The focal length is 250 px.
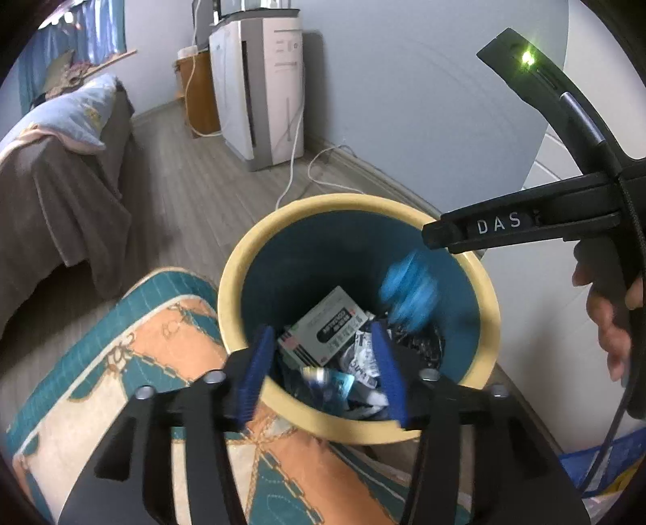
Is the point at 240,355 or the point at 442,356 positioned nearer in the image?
the point at 240,355

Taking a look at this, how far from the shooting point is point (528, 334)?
0.313m

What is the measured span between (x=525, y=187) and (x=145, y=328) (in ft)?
1.583

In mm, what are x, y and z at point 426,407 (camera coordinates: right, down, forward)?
(32, 43, 63)

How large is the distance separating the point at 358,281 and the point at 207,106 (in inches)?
51.15

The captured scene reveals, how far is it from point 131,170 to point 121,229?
717mm

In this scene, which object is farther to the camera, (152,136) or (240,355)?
(152,136)

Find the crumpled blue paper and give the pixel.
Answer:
[408,291]

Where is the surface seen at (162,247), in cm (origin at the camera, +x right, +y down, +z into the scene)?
(-45.3, -5.4, 59.3)

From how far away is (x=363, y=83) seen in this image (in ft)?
1.854

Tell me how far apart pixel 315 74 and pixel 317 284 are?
2.539 ft

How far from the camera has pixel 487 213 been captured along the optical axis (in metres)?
0.085

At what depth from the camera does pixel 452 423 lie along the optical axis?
0.169ft

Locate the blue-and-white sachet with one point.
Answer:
[325, 378]

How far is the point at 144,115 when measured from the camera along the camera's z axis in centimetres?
187.6

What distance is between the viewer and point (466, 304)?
0.229 metres

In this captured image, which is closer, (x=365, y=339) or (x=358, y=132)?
(x=365, y=339)

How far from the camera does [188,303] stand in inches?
8.90

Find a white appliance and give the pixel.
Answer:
(263, 81)

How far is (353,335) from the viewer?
355mm
